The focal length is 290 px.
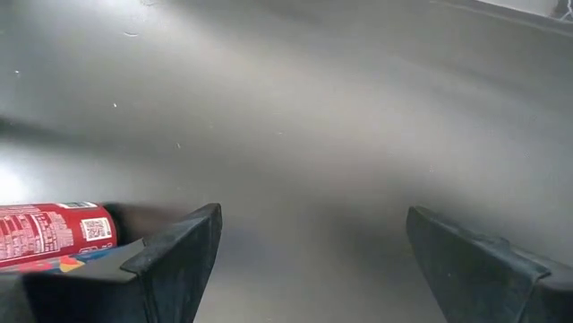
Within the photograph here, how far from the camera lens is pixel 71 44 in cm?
29.1

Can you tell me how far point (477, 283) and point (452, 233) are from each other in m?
0.014

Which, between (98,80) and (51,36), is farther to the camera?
(51,36)

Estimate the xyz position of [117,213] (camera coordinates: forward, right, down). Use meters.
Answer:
(0.246, -0.145, 0.043)

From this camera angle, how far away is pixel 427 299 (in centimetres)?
15.1

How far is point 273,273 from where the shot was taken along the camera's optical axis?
186 mm

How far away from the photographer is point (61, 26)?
0.986 ft

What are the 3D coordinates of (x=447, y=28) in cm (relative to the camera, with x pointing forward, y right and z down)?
(15.8, 8.8, -7.4)

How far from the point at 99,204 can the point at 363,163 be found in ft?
0.757

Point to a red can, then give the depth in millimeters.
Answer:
(54,235), 194 millimeters

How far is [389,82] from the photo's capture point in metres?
0.168

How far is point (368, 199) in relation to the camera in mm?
167

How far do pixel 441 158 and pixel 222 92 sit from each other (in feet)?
0.498

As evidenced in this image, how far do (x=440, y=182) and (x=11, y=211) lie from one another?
26.2cm

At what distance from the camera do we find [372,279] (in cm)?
16.3

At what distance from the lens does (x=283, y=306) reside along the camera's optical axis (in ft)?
0.596

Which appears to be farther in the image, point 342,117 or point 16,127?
point 16,127
